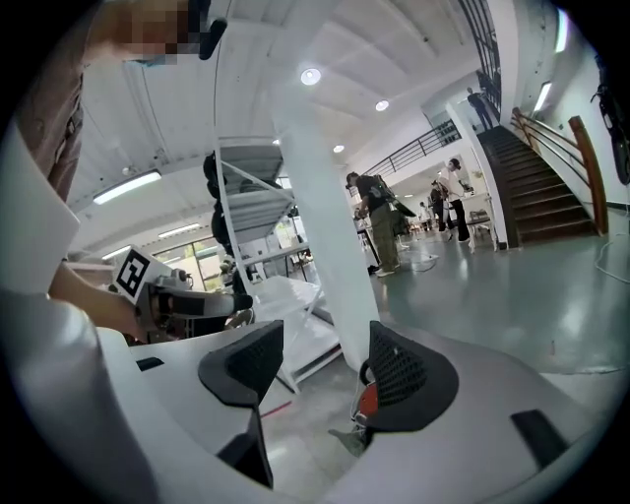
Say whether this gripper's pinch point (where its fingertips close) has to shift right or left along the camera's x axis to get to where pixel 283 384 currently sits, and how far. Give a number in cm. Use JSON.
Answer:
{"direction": "left", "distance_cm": 25.9}

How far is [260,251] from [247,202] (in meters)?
1.853

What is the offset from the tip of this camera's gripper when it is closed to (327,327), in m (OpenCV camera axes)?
(0.070, 0.711, 1.252)

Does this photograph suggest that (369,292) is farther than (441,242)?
No

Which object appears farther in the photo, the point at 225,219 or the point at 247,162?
the point at 247,162

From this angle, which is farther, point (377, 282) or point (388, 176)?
point (388, 176)

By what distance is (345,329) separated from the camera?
0.884 meters

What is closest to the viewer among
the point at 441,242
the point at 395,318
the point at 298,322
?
the point at 395,318

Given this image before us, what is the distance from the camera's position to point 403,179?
559.4cm

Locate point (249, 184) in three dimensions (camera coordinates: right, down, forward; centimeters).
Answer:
(-56.0, -51.1, 104.7)

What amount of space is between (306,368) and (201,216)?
4245 mm

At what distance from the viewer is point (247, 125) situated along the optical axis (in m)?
1.566

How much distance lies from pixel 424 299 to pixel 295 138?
1.543 metres

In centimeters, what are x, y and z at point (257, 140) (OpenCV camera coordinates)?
(-49.4, -85.1, 95.0)

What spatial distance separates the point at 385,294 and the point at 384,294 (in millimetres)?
21

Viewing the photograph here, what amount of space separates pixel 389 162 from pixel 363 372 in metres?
7.496

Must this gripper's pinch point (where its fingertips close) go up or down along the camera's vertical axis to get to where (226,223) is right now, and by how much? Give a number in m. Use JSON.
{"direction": "up", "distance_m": 0.198}

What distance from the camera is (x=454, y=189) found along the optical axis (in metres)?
1.958

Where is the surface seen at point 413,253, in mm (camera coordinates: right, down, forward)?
(1858, 79, 2688)

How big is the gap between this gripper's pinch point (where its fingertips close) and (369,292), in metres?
0.897

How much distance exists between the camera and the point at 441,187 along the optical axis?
2.156m

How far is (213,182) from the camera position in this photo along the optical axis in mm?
781

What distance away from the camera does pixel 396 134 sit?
5.023m

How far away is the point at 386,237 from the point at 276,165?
5.439 ft

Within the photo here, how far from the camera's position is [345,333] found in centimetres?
89.8

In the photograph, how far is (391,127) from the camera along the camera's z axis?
5045mm

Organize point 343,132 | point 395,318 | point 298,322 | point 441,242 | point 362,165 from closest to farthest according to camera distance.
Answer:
point 395,318 < point 298,322 < point 441,242 < point 343,132 < point 362,165
